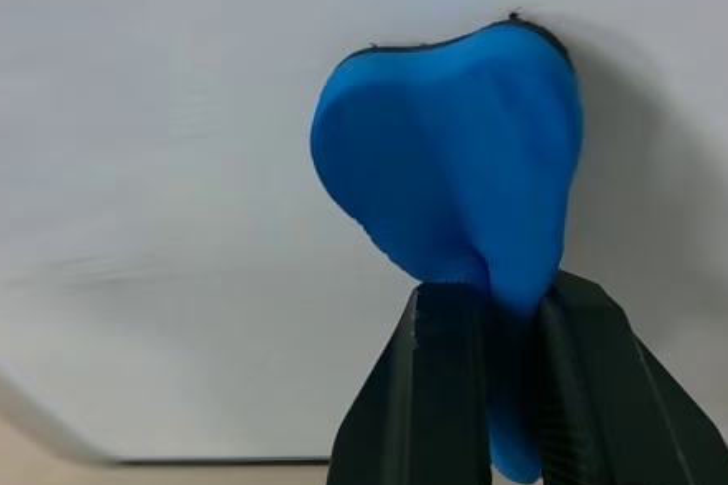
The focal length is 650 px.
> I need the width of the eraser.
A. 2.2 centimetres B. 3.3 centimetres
B.
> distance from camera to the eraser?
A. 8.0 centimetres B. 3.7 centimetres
A.
